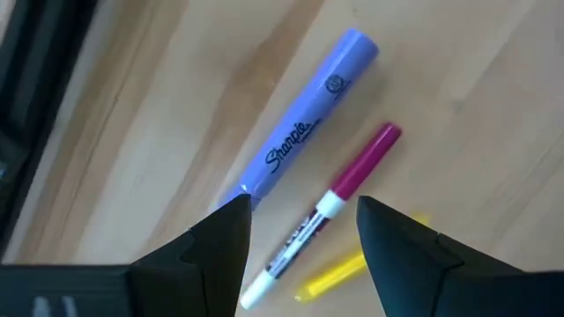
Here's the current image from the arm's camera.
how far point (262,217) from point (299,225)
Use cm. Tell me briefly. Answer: Roughly 2.1 cm in a straight line.
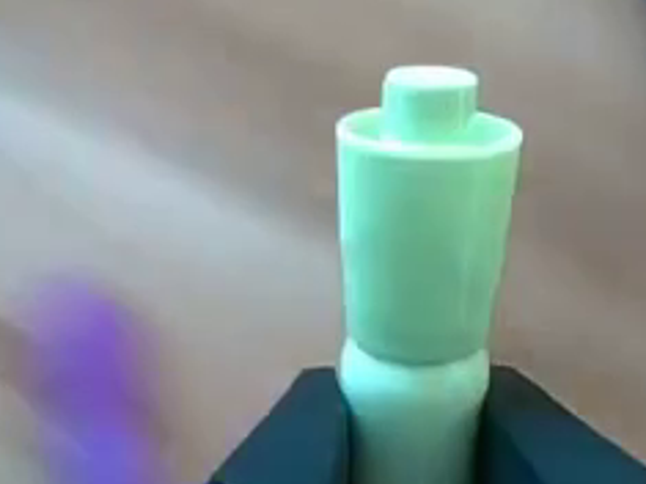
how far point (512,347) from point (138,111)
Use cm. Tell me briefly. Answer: Roughly 9.3 cm in a straight line.
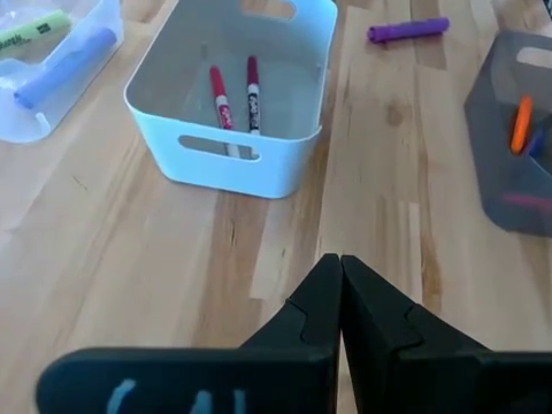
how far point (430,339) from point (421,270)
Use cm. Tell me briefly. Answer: Roughly 25.2 cm in a straight line.
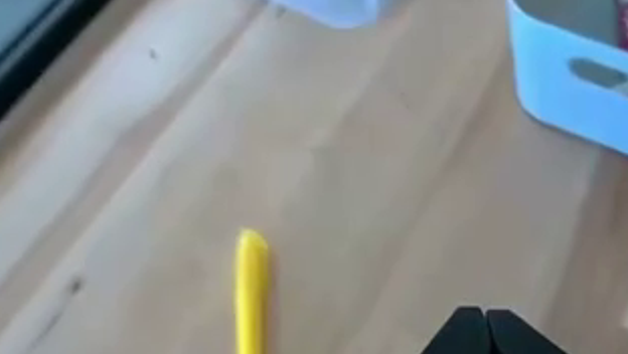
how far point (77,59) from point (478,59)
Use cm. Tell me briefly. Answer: Roughly 24.2 cm in a straight line.
